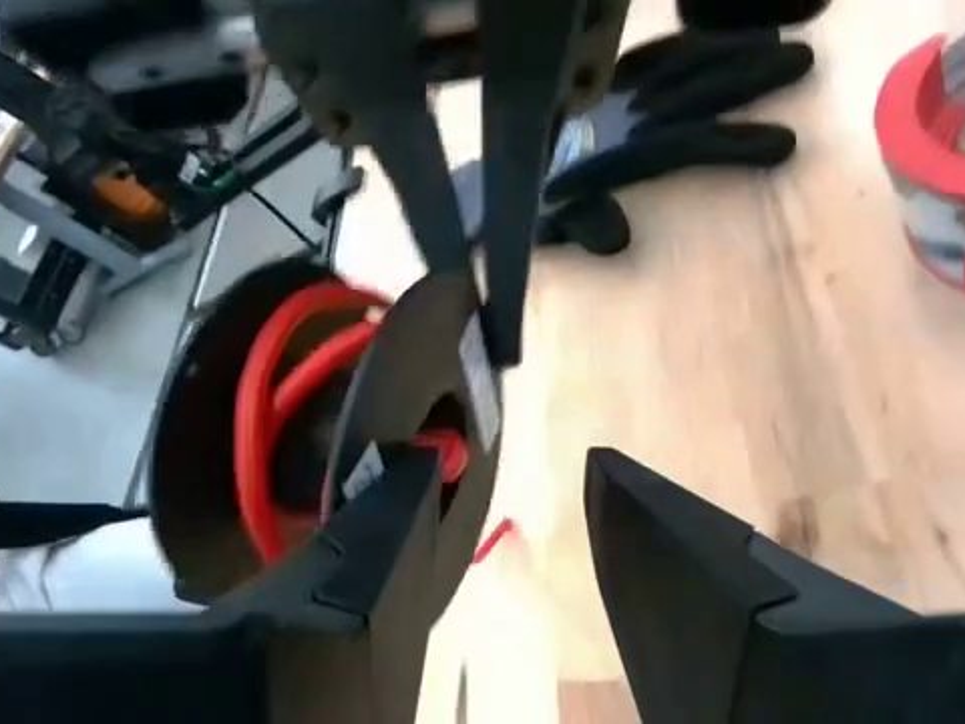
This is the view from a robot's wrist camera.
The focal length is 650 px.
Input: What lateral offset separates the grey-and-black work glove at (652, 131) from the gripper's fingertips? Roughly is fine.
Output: right: 89 millimeters
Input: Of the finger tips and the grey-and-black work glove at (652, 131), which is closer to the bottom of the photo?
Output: the finger tips
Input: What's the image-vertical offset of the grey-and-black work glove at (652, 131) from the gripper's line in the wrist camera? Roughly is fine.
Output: up: 46 millimeters
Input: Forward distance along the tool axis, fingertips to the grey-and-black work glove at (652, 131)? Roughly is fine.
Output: 254 millimeters
